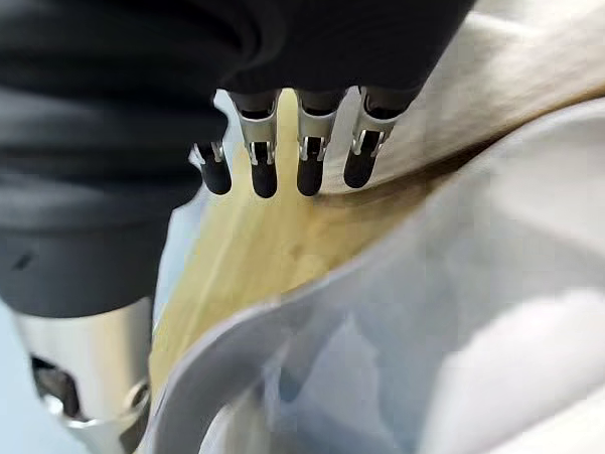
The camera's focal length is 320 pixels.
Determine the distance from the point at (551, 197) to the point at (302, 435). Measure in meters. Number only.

0.183

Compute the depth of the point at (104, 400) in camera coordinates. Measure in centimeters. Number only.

6.5

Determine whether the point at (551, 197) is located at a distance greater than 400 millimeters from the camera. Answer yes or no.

No

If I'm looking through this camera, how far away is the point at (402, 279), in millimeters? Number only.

195

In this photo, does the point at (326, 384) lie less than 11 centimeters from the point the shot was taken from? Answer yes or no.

No

